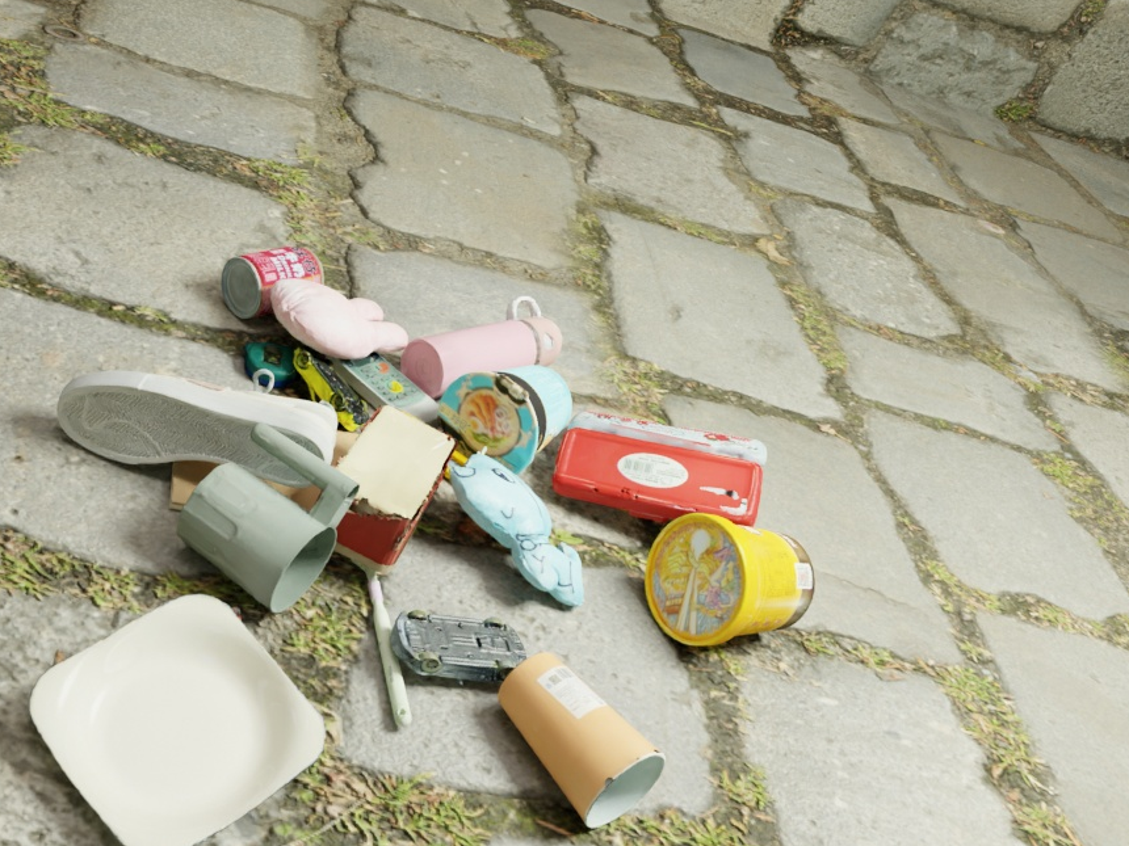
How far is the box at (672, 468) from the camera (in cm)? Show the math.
Edge pixels: (556, 456), (761, 491)
Real span ~ 20.9 cm
Span in the image = sqrt((761 - 556)**2 + (491 - 456)**2) = 208 px
Focal length ~ 1200 px
Distance from the camera = focal length * real span / span in the image = 1200 * 20.9 / 208 = 120.6 cm
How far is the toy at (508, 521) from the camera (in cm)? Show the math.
Edge pixels: (453, 461), (581, 603)
Real span ~ 17.3 cm
Span in the image = sqrt((581 - 453)**2 + (603 - 461)**2) = 191 px
Distance from the camera = focal length * real span / span in the image = 1200 * 17.3 / 191 = 108.7 cm
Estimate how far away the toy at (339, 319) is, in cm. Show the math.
Edge pixels: (269, 298), (407, 343)
Real span ~ 14.9 cm
Span in the image = sqrt((407 - 269)**2 + (343 - 298)**2) = 145 px
Distance from the camera = focal length * real span / span in the image = 1200 * 14.9 / 145 = 123.3 cm
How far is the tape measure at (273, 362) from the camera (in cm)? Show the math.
Edge pixels: (244, 364), (294, 364)
Real span ~ 5.0 cm
Span in the image = 294 - 244 = 50 px
Distance from the camera = focal length * real span / span in the image = 1200 * 5.0 / 50 = 120.0 cm
